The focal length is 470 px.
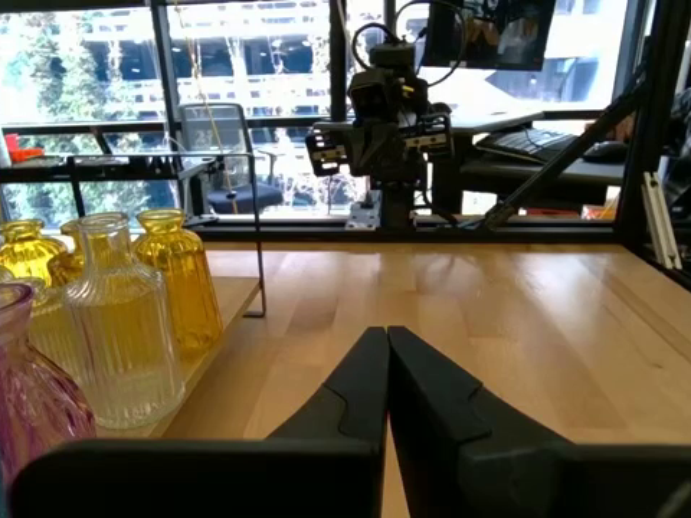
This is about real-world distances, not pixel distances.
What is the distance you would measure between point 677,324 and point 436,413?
1.713 feet

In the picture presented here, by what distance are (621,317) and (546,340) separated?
10.4cm

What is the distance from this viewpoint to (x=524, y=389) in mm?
379

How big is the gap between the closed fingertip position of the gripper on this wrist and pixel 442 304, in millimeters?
428

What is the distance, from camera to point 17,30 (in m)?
2.56

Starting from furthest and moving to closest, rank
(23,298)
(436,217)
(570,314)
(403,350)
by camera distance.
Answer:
(436,217) > (570,314) > (23,298) > (403,350)

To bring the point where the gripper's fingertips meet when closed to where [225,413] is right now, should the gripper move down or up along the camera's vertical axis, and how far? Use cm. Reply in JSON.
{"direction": "down", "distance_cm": 9.9}

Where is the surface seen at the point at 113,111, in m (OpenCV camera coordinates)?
(-1.349, -0.856, 2.682)

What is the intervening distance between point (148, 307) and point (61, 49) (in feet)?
9.80

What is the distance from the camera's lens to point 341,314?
0.51 meters

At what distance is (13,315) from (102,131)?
2.81m

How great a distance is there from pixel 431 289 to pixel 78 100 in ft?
9.26

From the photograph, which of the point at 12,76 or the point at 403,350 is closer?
the point at 403,350

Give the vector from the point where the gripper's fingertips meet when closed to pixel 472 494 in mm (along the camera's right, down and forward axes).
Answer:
(6, 7, -55)

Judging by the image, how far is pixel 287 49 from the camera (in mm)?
2641

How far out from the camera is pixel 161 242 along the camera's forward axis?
0.33 m

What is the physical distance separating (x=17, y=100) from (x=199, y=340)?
305.5cm

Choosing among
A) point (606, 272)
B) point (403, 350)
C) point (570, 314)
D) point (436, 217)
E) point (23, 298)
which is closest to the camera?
point (403, 350)

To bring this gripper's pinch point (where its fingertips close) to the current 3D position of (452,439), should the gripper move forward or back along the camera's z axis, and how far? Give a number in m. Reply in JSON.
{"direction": "back", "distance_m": 0.049}

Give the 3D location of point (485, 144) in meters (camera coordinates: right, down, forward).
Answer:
(0.288, -0.235, 0.964)

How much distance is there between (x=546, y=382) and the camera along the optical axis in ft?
1.27

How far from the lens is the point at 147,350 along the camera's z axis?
0.28 metres

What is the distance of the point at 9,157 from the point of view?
1943 millimetres

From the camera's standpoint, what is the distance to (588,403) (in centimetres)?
36.0

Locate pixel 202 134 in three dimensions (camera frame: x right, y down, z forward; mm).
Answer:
(-859, -746, 2789)

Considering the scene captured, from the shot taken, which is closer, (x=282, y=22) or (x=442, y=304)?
(x=442, y=304)

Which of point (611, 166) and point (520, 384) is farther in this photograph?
point (611, 166)
